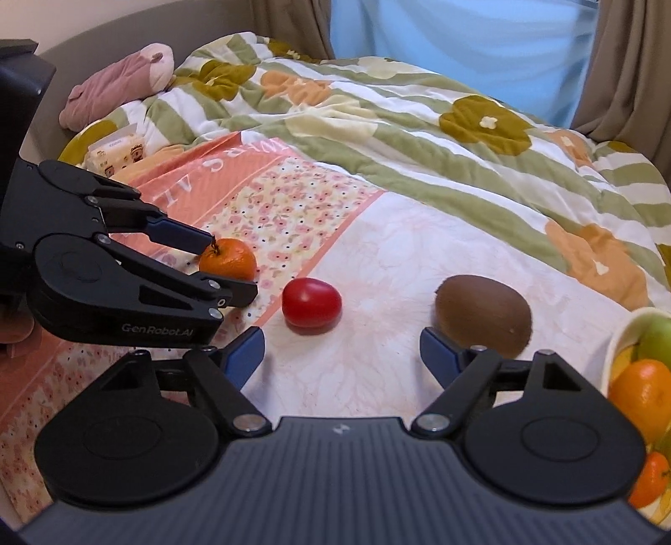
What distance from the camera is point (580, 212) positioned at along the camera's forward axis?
0.53 meters

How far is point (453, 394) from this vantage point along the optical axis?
0.07 meters

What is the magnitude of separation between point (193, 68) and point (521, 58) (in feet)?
4.19

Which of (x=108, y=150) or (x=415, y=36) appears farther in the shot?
(x=415, y=36)

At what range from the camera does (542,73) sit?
919 mm

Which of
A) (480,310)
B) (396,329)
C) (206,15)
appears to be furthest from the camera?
(206,15)

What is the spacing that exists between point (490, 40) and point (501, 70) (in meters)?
0.14

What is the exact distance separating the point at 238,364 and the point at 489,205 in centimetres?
55.1

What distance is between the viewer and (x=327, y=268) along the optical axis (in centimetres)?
22.1

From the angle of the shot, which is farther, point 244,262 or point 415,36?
point 415,36

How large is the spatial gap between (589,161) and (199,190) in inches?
42.13

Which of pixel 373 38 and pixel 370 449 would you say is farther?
pixel 373 38

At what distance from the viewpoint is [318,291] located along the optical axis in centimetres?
18.3

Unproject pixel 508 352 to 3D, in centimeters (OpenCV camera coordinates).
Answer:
(9.7, 5.5, 15.6)

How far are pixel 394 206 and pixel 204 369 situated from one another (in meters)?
0.23

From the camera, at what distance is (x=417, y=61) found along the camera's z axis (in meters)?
1.16

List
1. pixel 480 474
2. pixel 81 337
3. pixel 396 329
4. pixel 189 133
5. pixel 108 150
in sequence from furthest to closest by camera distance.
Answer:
1. pixel 189 133
2. pixel 108 150
3. pixel 396 329
4. pixel 81 337
5. pixel 480 474

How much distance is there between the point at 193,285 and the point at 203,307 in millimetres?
17

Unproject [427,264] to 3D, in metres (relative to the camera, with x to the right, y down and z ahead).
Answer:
(0.065, 0.005, 0.225)

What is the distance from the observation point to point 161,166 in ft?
0.86

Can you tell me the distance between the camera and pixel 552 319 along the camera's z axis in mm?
191

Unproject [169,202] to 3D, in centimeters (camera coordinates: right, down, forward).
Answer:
(-15.5, -5.1, 25.4)

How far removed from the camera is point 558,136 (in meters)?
0.76
